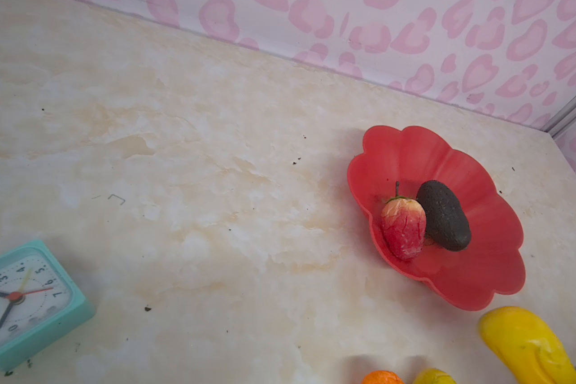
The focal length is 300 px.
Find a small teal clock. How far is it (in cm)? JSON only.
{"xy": [14, 303], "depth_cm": 19.9}
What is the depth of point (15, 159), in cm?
26.8
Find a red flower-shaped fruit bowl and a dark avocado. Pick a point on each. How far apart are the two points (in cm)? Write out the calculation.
Red flower-shaped fruit bowl: at (409, 156), depth ≈ 43.2 cm
Dark avocado: at (447, 227), depth ≈ 36.1 cm
Gap in the image plane ≈ 10.2 cm
Depth gap = 43.2 − 36.1 = 7.1 cm
Straight-line distance = √(gap in the image plane² + depth gap²) = √(10.2² + 7.1²) = 12.4 cm
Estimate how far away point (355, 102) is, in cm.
50.4
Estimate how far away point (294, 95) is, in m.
0.453
